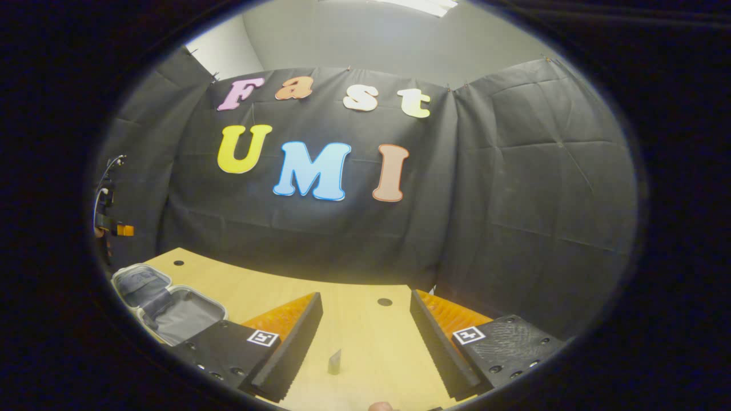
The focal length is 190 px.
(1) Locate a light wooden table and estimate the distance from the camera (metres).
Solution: (354, 331), 0.387 meters
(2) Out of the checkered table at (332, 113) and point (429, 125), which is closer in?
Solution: no checkered table in view
